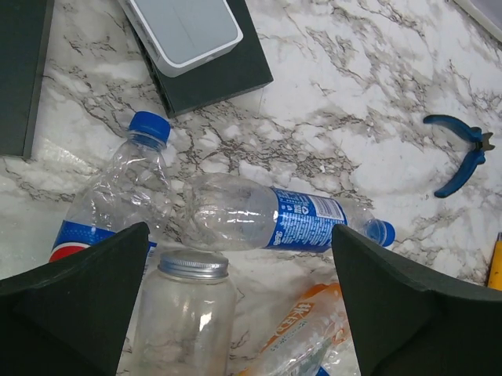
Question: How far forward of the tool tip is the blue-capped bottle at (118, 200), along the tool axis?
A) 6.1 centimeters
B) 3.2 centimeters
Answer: A

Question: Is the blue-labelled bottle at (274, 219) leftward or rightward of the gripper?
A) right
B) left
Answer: A

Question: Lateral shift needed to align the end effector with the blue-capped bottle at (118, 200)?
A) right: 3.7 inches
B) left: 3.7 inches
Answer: B

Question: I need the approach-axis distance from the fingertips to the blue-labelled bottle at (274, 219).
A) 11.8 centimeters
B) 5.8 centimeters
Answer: B

